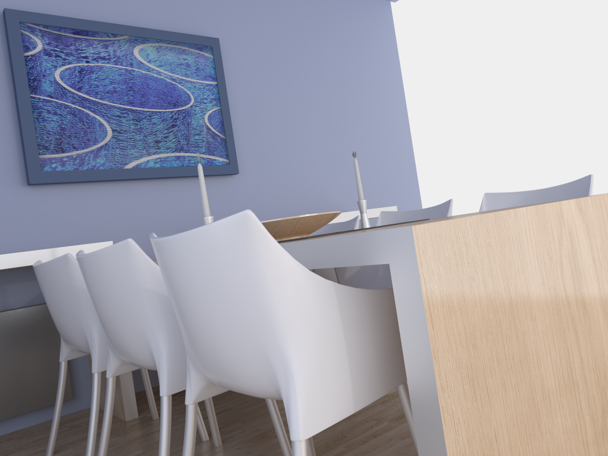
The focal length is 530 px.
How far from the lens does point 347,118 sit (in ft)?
13.9

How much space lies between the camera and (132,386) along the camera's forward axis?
248 centimetres

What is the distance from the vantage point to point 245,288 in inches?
38.5

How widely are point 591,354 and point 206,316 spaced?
100 cm

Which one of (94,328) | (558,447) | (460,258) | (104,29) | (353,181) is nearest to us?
(460,258)

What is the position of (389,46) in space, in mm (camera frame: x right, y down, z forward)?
(755, -1613, 4668)

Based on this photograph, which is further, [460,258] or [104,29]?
[104,29]

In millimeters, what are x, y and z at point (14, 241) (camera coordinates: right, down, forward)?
(-1454, 67, 2646)

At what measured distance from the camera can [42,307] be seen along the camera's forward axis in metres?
2.62

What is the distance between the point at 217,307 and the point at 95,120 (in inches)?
88.2

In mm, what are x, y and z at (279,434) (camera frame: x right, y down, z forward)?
(-73, 629, 1601)

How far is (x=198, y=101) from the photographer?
3.31 metres

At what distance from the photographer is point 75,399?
2747mm

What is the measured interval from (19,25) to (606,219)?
280 cm

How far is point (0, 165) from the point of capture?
2.64 metres

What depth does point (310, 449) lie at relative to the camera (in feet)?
4.94

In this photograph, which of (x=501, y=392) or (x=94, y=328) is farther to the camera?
(x=94, y=328)

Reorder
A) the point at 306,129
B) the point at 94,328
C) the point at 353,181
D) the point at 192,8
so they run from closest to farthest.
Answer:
the point at 94,328
the point at 192,8
the point at 306,129
the point at 353,181

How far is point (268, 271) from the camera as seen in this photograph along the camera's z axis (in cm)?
96

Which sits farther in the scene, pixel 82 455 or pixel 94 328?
pixel 82 455

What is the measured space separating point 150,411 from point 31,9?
2.19m

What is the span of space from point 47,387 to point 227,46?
2368 mm

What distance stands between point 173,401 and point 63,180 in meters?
1.27
